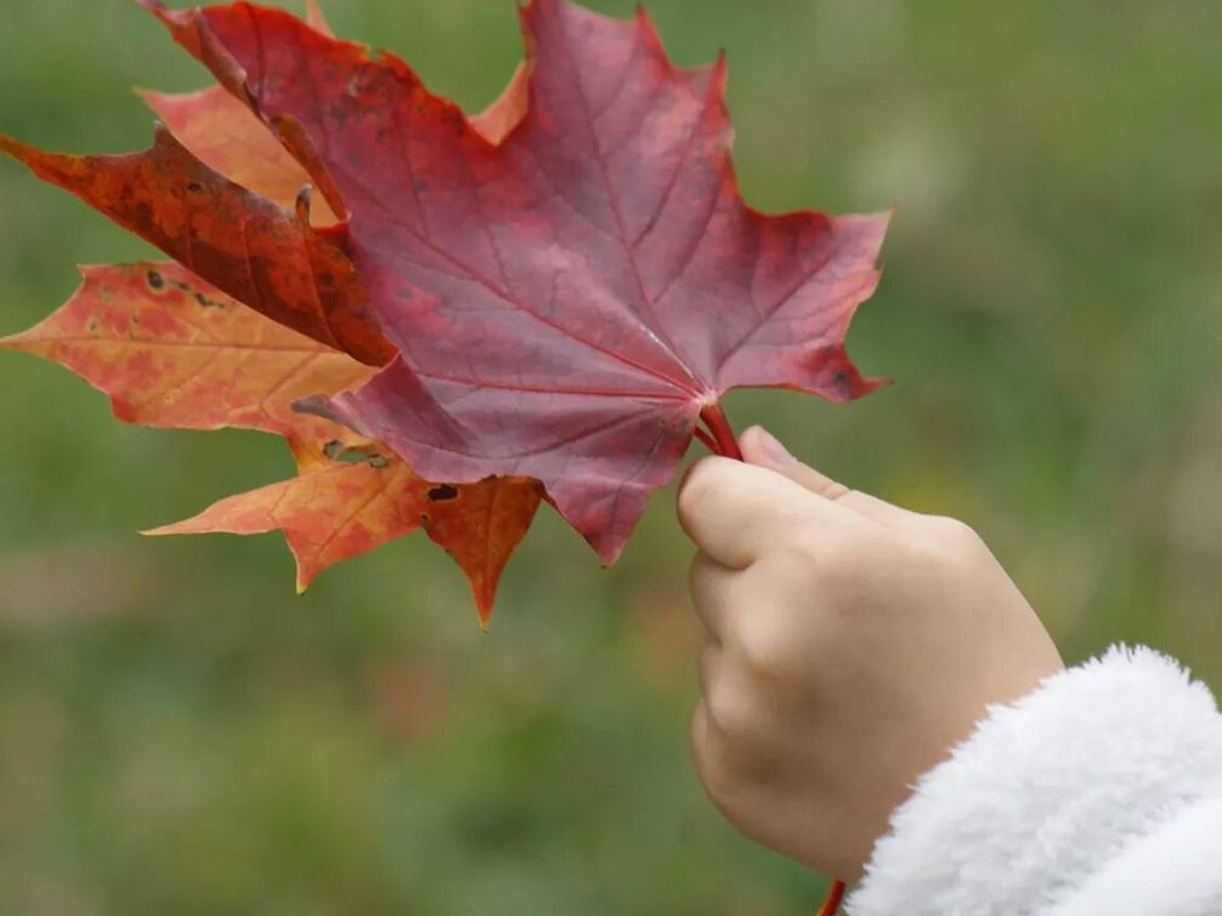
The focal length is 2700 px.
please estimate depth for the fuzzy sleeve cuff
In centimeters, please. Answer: 37.9 cm
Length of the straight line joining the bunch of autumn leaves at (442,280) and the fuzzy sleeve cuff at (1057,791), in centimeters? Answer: 12.1 cm
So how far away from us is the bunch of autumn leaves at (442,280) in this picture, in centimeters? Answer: 41.9 cm
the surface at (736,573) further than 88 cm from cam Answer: no
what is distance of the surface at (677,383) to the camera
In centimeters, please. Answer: 41.7 cm
